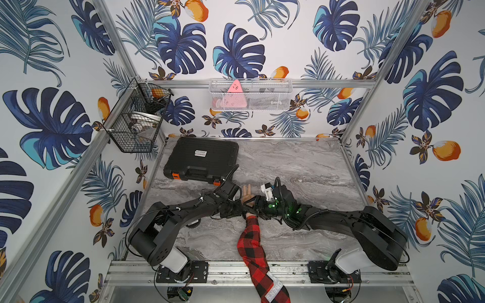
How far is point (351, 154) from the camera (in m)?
1.201
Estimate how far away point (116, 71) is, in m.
0.823
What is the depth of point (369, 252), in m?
0.461
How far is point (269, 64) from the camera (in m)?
0.897
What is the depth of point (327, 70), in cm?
91.9
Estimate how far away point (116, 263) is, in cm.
80.0
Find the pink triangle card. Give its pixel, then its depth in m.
(235, 98), 0.928 m
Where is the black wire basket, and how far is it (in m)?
(137, 118), 0.807 m
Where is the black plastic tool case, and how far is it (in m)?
(208, 159), 1.067 m
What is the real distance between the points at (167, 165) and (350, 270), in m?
0.930
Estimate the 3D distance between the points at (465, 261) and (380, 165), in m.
0.461
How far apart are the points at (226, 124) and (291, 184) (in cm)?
53.9
